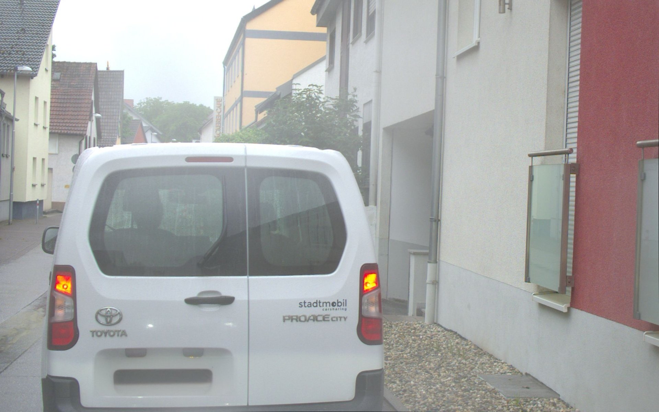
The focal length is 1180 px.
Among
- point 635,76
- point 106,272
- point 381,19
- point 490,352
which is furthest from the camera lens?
point 381,19

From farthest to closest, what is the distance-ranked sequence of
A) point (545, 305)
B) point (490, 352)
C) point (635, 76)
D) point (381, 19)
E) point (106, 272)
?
point (381, 19) > point (490, 352) > point (545, 305) > point (635, 76) > point (106, 272)

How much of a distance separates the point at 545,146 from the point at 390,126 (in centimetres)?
1010

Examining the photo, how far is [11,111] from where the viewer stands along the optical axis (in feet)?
151

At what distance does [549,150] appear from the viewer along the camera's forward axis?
9584 millimetres

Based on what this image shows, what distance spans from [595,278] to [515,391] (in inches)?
53.5

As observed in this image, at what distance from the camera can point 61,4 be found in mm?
58852

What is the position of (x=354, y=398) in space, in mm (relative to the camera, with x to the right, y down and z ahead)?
(136, 972, 5846)

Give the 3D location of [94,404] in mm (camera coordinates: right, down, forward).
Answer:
(-1116, 969, 5647)

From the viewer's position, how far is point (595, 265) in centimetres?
820

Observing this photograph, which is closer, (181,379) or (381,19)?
(181,379)

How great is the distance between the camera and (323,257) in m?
5.87

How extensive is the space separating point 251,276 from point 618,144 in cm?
316

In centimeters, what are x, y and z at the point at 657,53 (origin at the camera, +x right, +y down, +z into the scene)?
(200, -89, 711)

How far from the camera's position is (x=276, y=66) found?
54.3m

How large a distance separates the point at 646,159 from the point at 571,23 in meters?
2.46

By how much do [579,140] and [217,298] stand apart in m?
4.35

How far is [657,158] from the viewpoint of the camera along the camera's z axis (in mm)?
7037

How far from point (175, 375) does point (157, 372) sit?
0.10 metres

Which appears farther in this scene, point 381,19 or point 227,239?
point 381,19

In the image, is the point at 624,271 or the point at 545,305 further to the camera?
the point at 545,305

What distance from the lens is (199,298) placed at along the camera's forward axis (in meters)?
5.74

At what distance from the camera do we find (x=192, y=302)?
18.8ft
